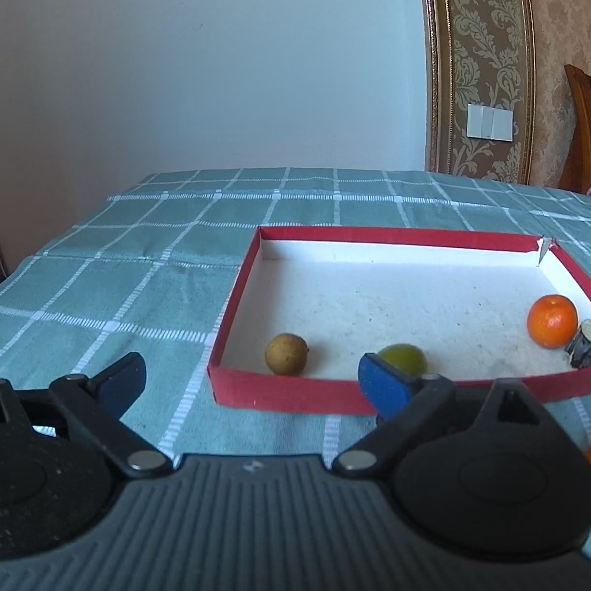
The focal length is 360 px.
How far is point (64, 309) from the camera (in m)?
0.31
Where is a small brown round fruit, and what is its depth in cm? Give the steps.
Location: (286, 350)
Edge pixels: (265, 351), (307, 357)
Span in pixels = √((307 − 265)² + (357 − 351)²) = 42 px
Real span ≈ 2.6 cm
Depth = focal length × real span ÷ span in pixels = 360 × 2.6 ÷ 42 = 22.3 cm
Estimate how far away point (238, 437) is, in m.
0.19
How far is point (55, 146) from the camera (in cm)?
80.2
